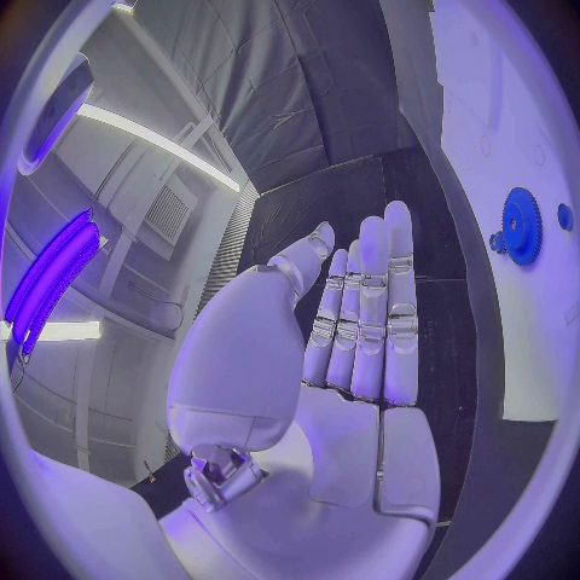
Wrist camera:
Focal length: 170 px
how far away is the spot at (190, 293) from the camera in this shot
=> 164.9 centimetres
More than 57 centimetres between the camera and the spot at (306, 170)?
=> Yes
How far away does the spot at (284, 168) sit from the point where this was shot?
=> 128.8 centimetres
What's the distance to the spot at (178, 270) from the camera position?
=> 162.1 centimetres
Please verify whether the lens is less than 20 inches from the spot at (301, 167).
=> No
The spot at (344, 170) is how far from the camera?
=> 105.7 centimetres
